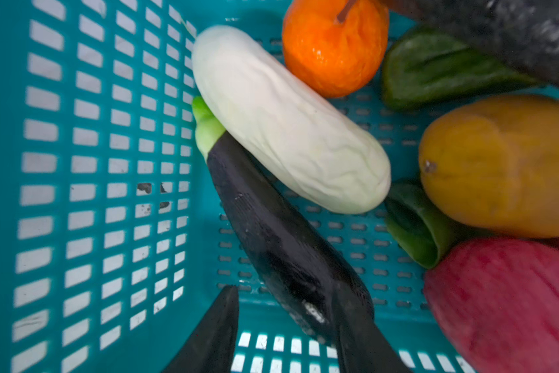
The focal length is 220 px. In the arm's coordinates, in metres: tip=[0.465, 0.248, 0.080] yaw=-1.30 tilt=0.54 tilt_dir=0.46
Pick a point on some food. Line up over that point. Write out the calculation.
Food: pixel (512, 153)
Going straight down, the gripper lands at: (284, 276)
Error right in the picture ~ 0.093 m
Error up in the picture ~ 0.055 m
Picture right, in the arm's axes = (cos(yaw), sin(yaw)) = (cos(-1.30), sin(-1.30)) = (0.267, -0.964)
Picture up, in the arm's axes = (-sin(yaw), cos(yaw)) = (0.964, 0.267)
Move = error right * picture right + error up * picture up = 0.093 * (0.267, -0.964) + 0.055 * (0.964, 0.267) = (0.078, -0.075) m
Goal = tip + move = (0.465, 0.248) + (0.078, -0.075) = (0.543, 0.173) m
Length of the move = sqrt(0.078**2 + (-0.075)**2) = 0.108 m
Lined up to begin with (within 0.02 m)? 0.108 >= 0.02, so no
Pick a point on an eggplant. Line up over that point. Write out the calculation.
Eggplant: pixel (300, 267)
Going straight down, the gripper lands at: (284, 276)
Error right in the picture ~ 0.008 m
Error up in the picture ~ 0.004 m
Picture right, in the arm's axes = (cos(yaw), sin(yaw)) = (cos(-1.30), sin(-1.30)) = (0.267, -0.964)
Picture up, in the arm's axes = (-sin(yaw), cos(yaw)) = (0.964, 0.267)
Move = error right * picture right + error up * picture up = 0.008 * (0.267, -0.964) + 0.004 * (0.964, 0.267) = (0.006, -0.007) m
Goal = tip + move = (0.465, 0.248) + (0.006, -0.007) = (0.471, 0.241) m
Length of the move = sqrt(0.006**2 + (-0.007)**2) = 0.009 m
Lined up to begin with (within 0.02 m)? 0.009 < 0.02, so yes
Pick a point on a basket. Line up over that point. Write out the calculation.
Basket: pixel (106, 252)
Going straight down, the gripper lands at: (284, 276)
Error right in the picture ~ -0.079 m
Error up in the picture ~ 0.015 m
Picture right, in the arm's axes = (cos(yaw), sin(yaw)) = (cos(-1.30), sin(-1.30)) = (0.267, -0.964)
Picture up, in the arm's axes = (-sin(yaw), cos(yaw)) = (0.964, 0.267)
Move = error right * picture right + error up * picture up = -0.079 * (0.267, -0.964) + 0.015 * (0.964, 0.267) = (-0.007, 0.080) m
Goal = tip + move = (0.465, 0.248) + (-0.007, 0.080) = (0.458, 0.328) m
Length of the move = sqrt((-0.007)**2 + 0.080**2) = 0.080 m
Lined up to begin with (within 0.02 m)? 0.080 >= 0.02, so no
